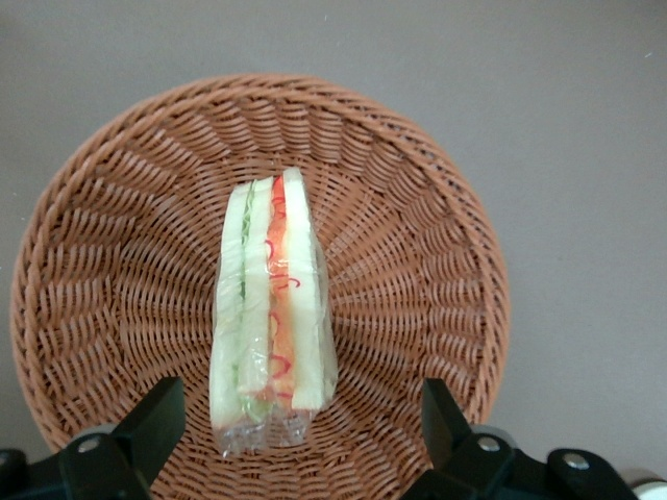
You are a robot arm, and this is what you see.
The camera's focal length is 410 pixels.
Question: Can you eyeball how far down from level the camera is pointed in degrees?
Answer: 85

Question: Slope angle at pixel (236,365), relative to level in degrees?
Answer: 27

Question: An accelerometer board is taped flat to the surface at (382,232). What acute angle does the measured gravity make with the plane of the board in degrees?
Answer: 86

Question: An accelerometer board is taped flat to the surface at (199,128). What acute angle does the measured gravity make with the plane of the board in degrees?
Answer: 28

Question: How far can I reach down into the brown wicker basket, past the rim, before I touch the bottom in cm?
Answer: 4.7

